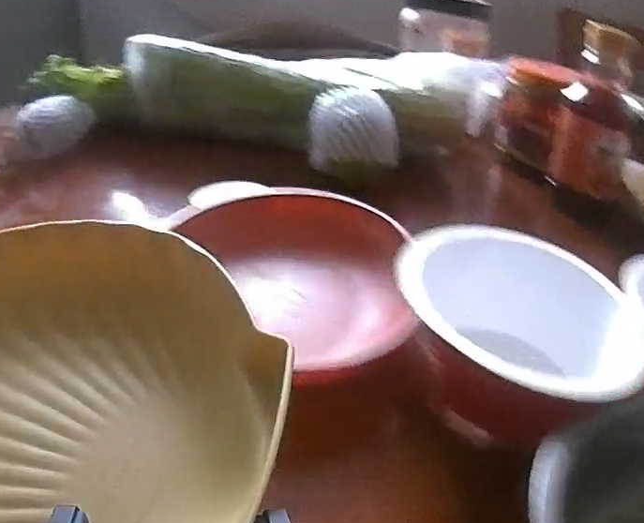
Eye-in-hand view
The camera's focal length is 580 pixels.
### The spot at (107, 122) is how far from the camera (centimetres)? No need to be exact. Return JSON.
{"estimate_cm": 49}

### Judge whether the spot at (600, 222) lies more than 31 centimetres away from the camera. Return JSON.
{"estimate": true}

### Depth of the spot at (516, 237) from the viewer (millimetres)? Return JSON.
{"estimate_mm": 268}

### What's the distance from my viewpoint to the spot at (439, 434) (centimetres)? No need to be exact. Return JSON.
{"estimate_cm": 23}

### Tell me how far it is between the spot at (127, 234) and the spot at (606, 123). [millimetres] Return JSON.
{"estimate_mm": 375}

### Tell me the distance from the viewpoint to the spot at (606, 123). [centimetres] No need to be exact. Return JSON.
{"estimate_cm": 40}

